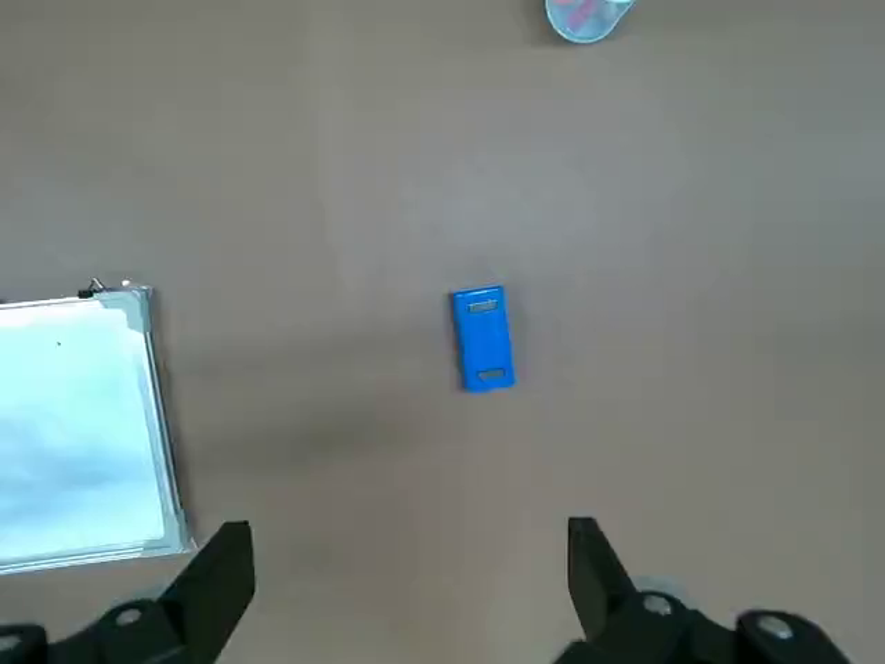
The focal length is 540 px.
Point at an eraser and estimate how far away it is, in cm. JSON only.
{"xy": [480, 338], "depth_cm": 56.2}
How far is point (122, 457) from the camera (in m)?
0.58
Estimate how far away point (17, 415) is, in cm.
57.1
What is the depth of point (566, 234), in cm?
58.4
